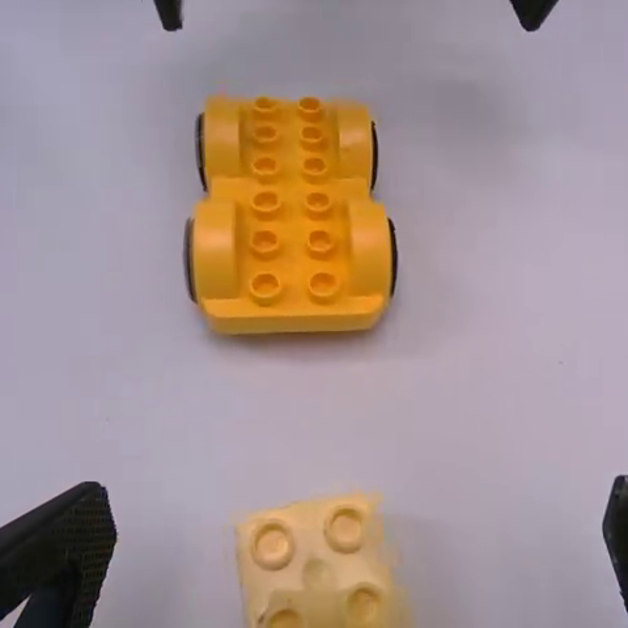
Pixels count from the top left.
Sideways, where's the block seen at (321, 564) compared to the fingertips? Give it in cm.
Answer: left: 0.8
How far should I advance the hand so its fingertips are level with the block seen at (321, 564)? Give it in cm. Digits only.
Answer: 0.6
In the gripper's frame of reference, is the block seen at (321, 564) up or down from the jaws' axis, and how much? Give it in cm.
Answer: down: 2.3
